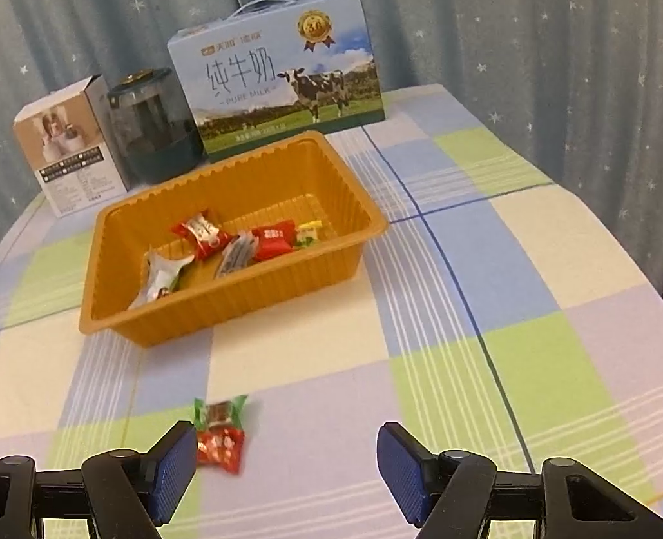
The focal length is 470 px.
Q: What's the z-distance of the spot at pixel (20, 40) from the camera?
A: Depth: 69.4 centimeters.
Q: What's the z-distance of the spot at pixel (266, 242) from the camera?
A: Depth: 45.6 centimeters.
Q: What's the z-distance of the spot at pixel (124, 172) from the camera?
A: Depth: 69.8 centimeters.
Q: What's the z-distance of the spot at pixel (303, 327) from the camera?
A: Depth: 40.3 centimeters.
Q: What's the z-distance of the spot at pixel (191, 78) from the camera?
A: Depth: 62.0 centimeters.
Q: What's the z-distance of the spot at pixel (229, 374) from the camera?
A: Depth: 37.7 centimeters.
